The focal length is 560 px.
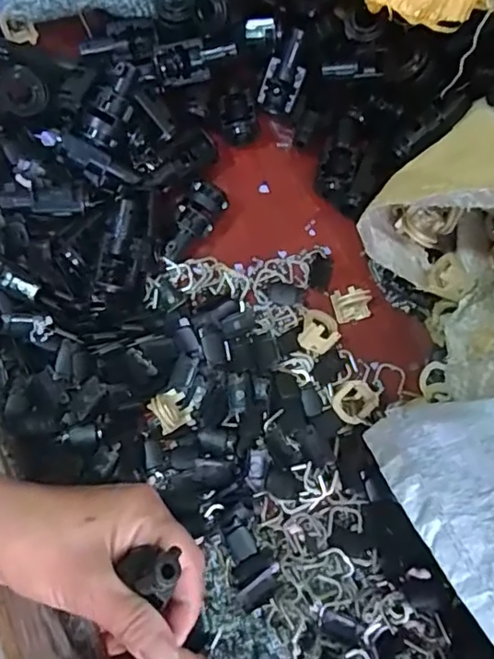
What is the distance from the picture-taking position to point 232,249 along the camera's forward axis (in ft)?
1.19

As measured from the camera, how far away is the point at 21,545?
0.23 meters

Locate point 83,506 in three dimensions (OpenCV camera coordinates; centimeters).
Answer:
(-7.4, 8.0, 25.3)

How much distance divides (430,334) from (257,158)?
0.16 meters

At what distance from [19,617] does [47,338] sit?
148 mm

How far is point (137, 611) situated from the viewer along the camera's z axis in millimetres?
246

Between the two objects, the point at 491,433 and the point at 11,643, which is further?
the point at 11,643

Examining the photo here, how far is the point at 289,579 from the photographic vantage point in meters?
0.31

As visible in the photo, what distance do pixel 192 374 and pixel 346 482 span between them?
0.352 feet

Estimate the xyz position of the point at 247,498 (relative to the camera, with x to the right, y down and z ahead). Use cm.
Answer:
(0.0, 9.6, 32.2)

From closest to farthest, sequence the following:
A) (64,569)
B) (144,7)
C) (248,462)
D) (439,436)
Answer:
(64,569)
(439,436)
(248,462)
(144,7)

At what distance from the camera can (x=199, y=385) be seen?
334 millimetres

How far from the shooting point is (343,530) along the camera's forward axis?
0.33 metres

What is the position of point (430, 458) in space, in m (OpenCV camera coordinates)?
(0.090, 0.063, 0.280)

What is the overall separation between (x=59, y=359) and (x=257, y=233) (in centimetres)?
14.8

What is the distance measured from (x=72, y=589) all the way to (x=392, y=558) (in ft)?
0.58

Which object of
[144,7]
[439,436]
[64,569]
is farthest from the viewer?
[144,7]

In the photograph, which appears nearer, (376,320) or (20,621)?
(20,621)

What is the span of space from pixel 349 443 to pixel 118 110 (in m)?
0.24

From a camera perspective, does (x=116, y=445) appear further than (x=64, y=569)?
Yes

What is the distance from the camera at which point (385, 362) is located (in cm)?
35.5

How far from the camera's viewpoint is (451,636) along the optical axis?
0.31 meters

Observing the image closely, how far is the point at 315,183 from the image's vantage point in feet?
1.22
